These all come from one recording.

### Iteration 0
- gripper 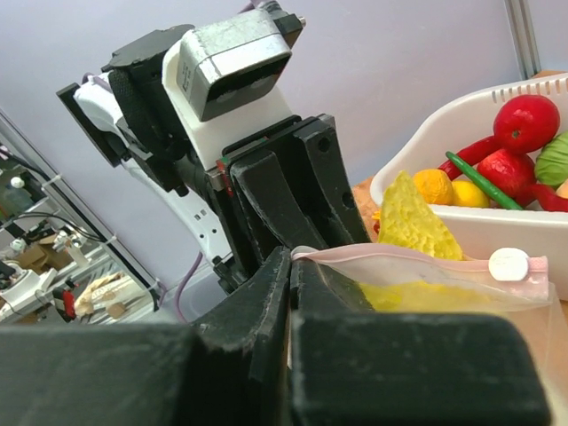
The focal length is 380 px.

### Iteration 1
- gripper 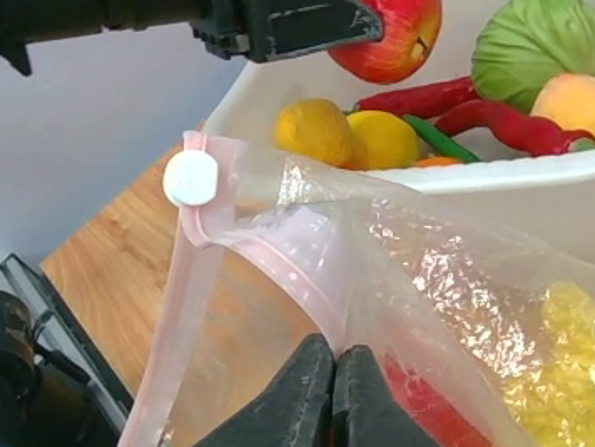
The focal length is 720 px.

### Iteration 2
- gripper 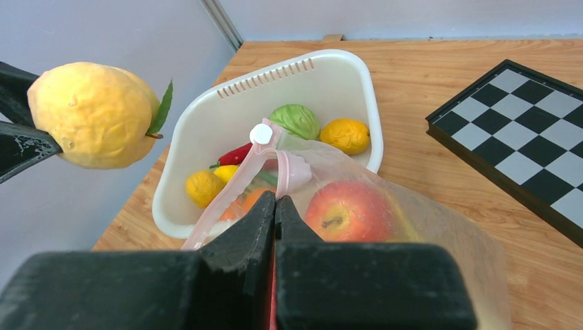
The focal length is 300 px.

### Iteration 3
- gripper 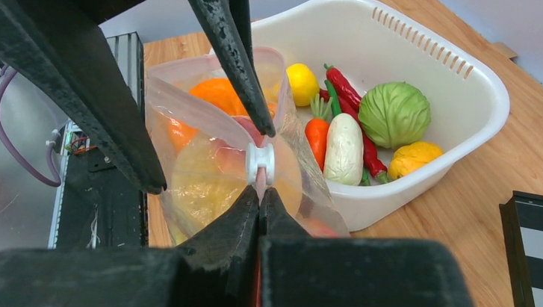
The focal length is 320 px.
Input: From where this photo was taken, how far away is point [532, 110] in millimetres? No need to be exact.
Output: 533mm
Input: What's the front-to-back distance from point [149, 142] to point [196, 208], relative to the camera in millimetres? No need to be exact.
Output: 55mm
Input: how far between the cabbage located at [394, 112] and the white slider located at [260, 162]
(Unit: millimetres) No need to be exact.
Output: 356mm
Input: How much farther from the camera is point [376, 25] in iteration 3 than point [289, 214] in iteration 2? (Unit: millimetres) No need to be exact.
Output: 384mm
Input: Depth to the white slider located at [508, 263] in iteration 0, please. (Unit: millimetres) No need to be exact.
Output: 154mm
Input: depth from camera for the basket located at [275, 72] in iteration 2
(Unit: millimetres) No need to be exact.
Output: 500mm
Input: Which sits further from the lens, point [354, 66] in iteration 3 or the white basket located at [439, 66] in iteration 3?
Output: point [354, 66] in iteration 3
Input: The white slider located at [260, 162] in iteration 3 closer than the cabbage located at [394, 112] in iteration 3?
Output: yes
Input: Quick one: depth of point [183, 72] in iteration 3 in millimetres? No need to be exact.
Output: 215mm
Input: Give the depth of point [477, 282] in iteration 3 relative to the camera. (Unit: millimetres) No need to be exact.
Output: 376mm
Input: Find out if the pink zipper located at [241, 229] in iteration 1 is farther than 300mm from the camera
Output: no
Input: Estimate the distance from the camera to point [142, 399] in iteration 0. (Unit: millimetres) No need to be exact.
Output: 31mm
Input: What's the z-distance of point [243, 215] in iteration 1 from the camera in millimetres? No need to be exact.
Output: 192mm
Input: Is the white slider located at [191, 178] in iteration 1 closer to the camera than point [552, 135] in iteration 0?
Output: yes
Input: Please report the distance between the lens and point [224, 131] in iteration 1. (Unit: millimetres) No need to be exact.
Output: 512mm
